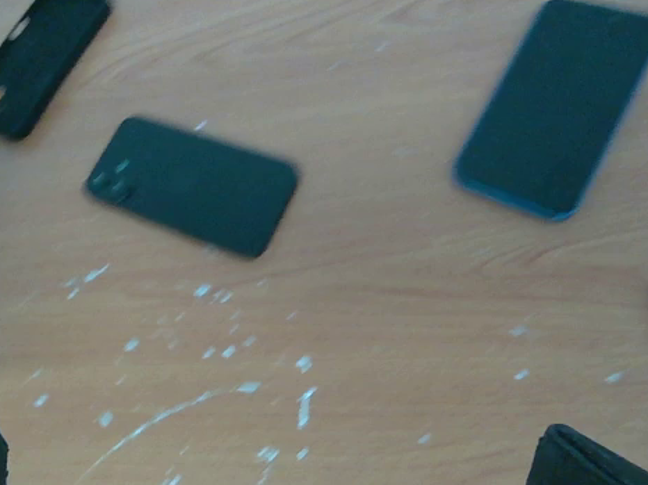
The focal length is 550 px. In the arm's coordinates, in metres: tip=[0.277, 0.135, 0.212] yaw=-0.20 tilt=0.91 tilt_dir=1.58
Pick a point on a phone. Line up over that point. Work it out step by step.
Phone: at (533, 152)
Spot straight below the gripper: (376, 470)
Gap right in the image ≈ 0.105 m
Gap up in the image ≈ 0.173 m
Image right, in the arm's axes = (cos(yaw), sin(yaw)) = (cos(-0.20), sin(-0.20)) = (0.980, -0.199)
Image up, in the arm's axes = (-sin(yaw), cos(yaw)) = (0.199, 0.980)
Move = gap right × image right + gap up × image up = 0.105 × (0.980, -0.199) + 0.173 × (0.199, 0.980) = (0.137, 0.149) m
Target = tip + move = (0.277, 0.135) + (0.137, 0.149) = (0.414, 0.284) m
Distance to move = √(0.137² + 0.149²) = 0.202 m
Lined up before moving (within 0.02 m)? 0.202 ≥ 0.02, so no
